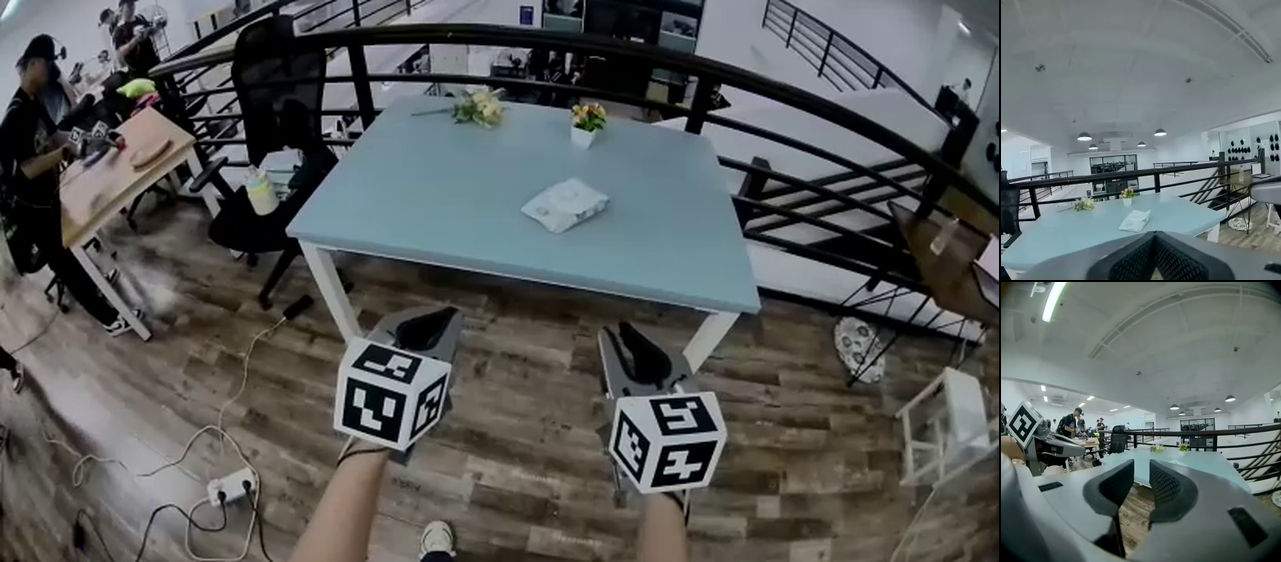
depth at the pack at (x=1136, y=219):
0.55 m
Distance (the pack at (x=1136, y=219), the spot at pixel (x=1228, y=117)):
3.73 m
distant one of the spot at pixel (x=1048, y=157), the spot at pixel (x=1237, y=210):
the spot at pixel (x=1048, y=157)
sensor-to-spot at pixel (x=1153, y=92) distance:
4.13 m
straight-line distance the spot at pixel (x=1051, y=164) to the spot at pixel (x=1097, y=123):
2.76 m
